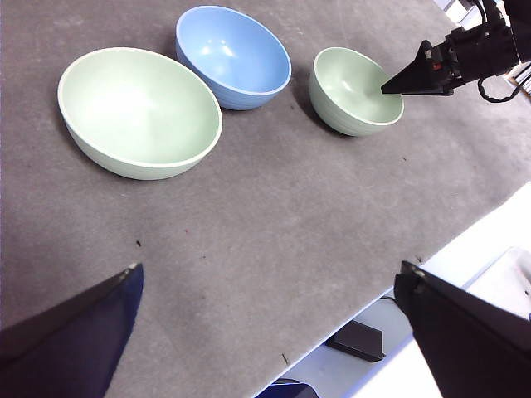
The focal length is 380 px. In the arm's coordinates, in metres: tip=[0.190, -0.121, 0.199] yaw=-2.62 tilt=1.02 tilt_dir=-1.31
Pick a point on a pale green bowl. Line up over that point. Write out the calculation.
Pale green bowl: pixel (137, 108)
Going straight down, the gripper lands at: (172, 376)
Error right in the image: about -0.073 m
Error up in the image: about 0.244 m
Image right, in the arm's axes = (cos(yaw), sin(yaw)) = (cos(-2.62), sin(-2.62)) = (-0.867, -0.498)
Image up, in the arm's axes = (-sin(yaw), cos(yaw)) = (0.498, -0.867)
Move = error right * image right + error up * image up = -0.073 * (-0.867, -0.498) + 0.244 * (0.498, -0.867) = (0.185, -0.175) m
New position = tip + move = (0.190, -0.121) + (0.185, -0.175) = (0.375, -0.296) m
Distance to move = sqrt(0.185^2 + (-0.175)^2) = 0.255 m
Lined up before the move (within 0.02 m)? 0.255 >= 0.02, so no
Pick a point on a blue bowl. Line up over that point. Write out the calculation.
Blue bowl: pixel (232, 53)
Going straight down, the gripper lands at: (172, 376)
Error right in the image: about 0.019 m
Error up in the image: about 0.382 m
Image right, in the arm's axes = (cos(yaw), sin(yaw)) = (cos(-2.62), sin(-2.62)) = (-0.867, -0.498)
Image up, in the arm's axes = (-sin(yaw), cos(yaw)) = (0.498, -0.867)
Move = error right * image right + error up * image up = 0.019 * (-0.867, -0.498) + 0.382 * (0.498, -0.867) = (0.174, -0.341) m
New position = tip + move = (0.190, -0.121) + (0.174, -0.341) = (0.364, -0.462) m
Distance to move = sqrt(0.174^2 + (-0.341)^2) = 0.383 m
Lined up before the move (within 0.02 m)? 0.383 >= 0.02, so no
